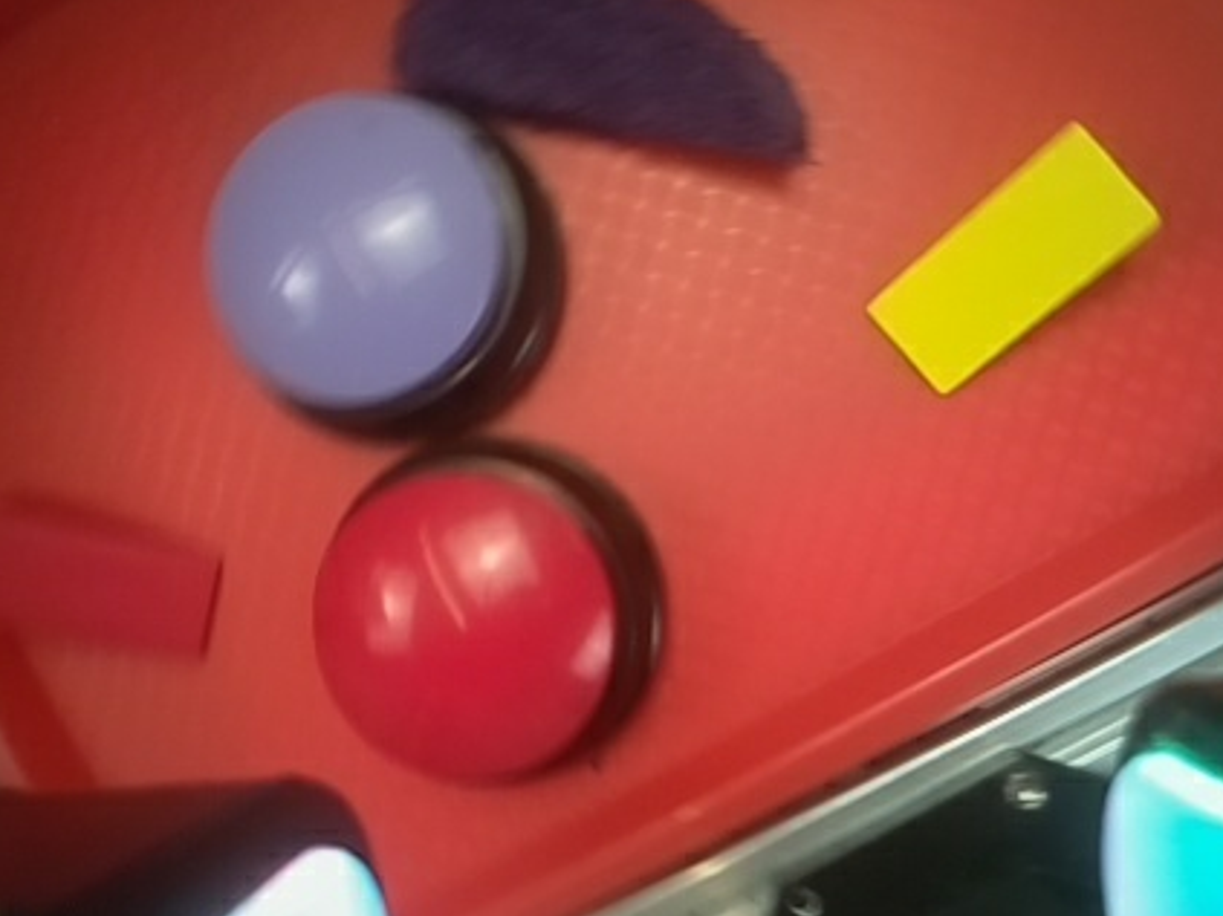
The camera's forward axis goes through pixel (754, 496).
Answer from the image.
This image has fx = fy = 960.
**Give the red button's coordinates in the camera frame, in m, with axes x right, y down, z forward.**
(-0.066, 0.023, 0.215)

